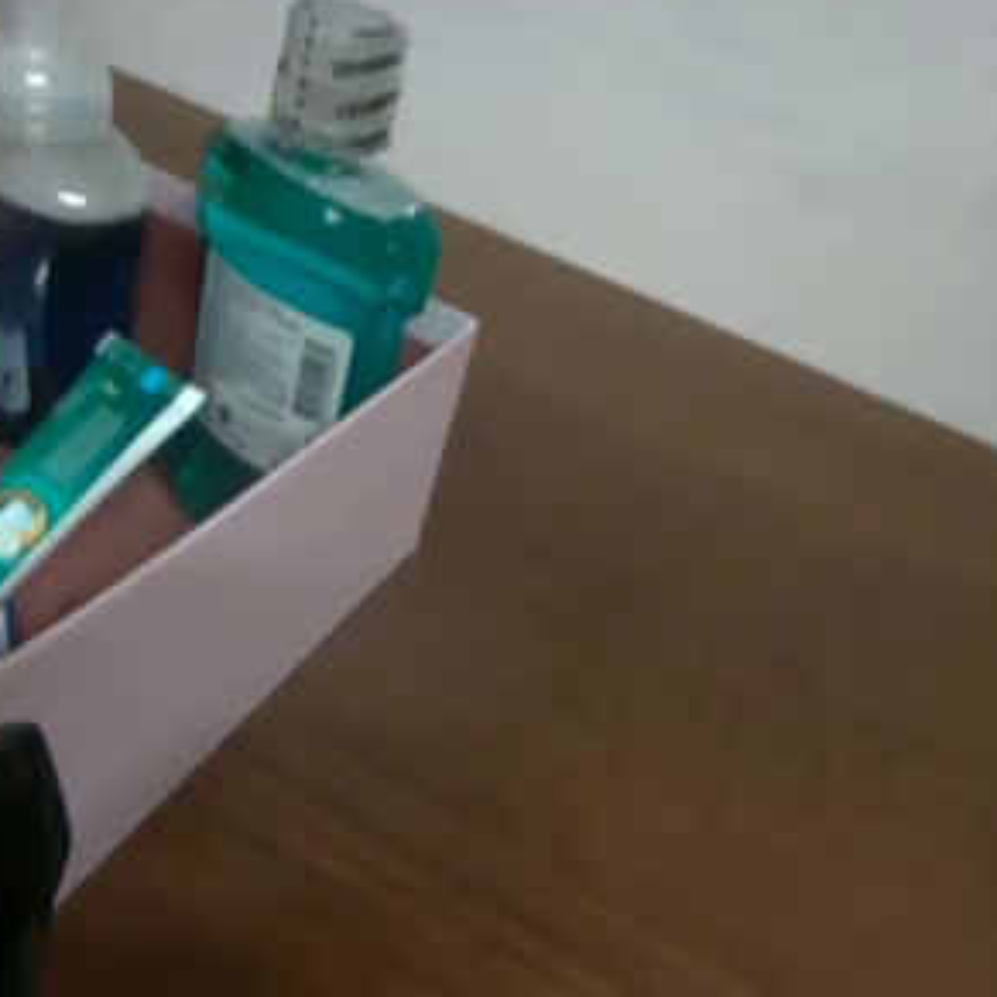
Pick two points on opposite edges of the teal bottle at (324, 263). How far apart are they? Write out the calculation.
Real size: about 6.5 cm
Edges: (211, 250), (432, 277)
Size in the image = sqrt((432 - 211)^2 + (277 - 250)^2) = 223 px
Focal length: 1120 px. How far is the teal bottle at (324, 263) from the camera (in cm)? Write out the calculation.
Distance from the camera = focal length * real size / size in the image = 1120 * 6.5 / 223 = 32.6 cm
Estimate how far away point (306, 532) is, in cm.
29.2
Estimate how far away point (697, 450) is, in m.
0.517
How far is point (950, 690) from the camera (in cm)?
41.7
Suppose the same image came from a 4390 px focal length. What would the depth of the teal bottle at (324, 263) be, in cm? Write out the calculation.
Distance from the camera = focal length * real size / size in the image = 4390 * 6.5 / 223 = 128.0 cm
